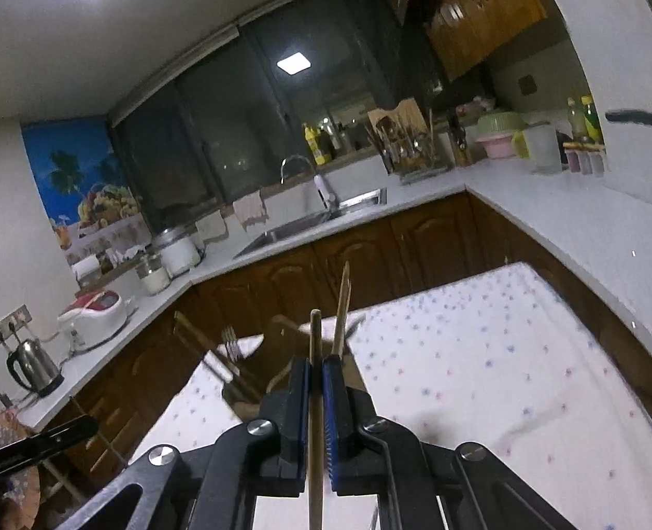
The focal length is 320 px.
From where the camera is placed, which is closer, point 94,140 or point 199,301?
point 199,301

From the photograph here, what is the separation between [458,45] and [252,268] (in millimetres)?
1465

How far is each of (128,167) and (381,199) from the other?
2.05 meters

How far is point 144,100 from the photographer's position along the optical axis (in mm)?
1936

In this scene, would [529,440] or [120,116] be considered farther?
[120,116]

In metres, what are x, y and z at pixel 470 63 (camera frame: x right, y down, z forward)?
(0.652, -0.905, 1.111)

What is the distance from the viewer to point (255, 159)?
6.642 feet

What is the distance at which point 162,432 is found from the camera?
1.634ft

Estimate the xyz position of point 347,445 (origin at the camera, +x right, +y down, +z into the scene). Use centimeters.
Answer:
(0.6, 4.3, 6.8)

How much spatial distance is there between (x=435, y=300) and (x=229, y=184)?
1881 millimetres

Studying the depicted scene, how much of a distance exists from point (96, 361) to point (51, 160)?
152.3 centimetres

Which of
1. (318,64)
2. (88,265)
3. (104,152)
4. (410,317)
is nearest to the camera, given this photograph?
(410,317)

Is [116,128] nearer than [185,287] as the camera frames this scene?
No

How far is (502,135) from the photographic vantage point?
50.00 inches

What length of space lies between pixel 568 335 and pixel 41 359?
1517 millimetres

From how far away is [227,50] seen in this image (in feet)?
5.83

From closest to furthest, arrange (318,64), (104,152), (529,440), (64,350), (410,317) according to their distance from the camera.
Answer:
(529,440)
(410,317)
(64,350)
(318,64)
(104,152)

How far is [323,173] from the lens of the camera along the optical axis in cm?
178.8

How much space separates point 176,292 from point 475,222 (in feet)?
4.68

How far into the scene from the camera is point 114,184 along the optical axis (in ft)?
6.55

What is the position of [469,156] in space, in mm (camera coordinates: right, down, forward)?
(740, -562, 1461)

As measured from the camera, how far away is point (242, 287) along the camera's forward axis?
1555 mm

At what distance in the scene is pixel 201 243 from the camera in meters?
2.13
